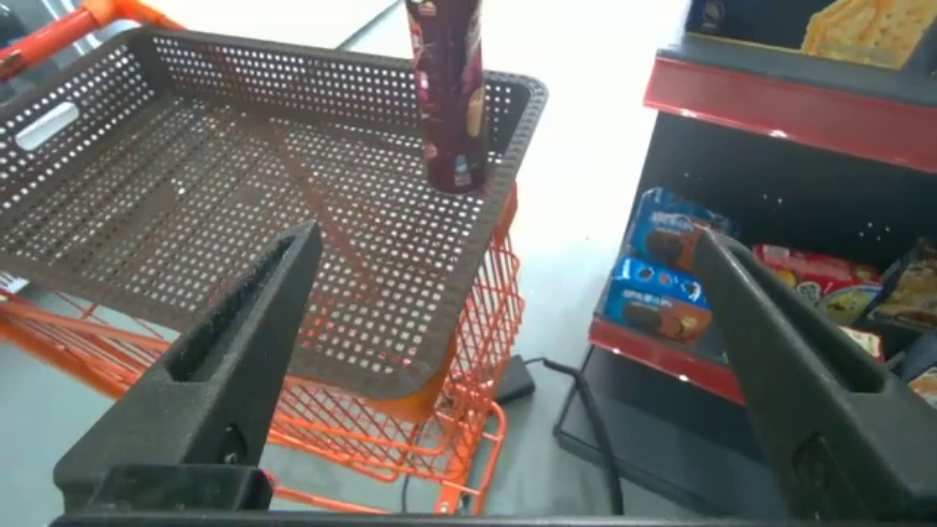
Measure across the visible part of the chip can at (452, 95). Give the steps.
Actual span ≈ 5.5 cm
Opposite edges: (418, 97), (483, 95)
Span in pixels = √((483 − 418)² + (97 − 95)²) = 65 px
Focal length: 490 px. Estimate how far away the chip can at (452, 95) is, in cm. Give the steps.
Distance from the camera = focal length × actual span / span in pixels = 490 × 5.5 / 65 = 41.5 cm
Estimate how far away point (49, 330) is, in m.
0.436
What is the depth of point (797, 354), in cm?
8.6
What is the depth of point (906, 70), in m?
0.362
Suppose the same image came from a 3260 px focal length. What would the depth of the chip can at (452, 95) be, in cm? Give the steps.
Distance from the camera = focal length × actual span / span in pixels = 3260 × 5.5 / 65 = 275.8 cm
